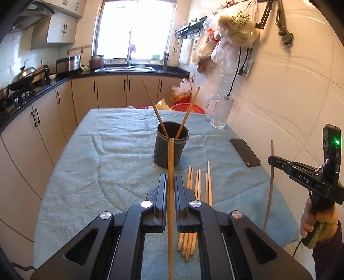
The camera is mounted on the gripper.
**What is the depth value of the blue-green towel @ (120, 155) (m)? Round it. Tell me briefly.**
Seen from the camera, the blue-green towel @ (120, 155) lies at a depth of 0.35 metres.

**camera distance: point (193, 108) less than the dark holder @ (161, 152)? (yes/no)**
No

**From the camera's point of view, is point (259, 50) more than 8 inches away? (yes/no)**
Yes

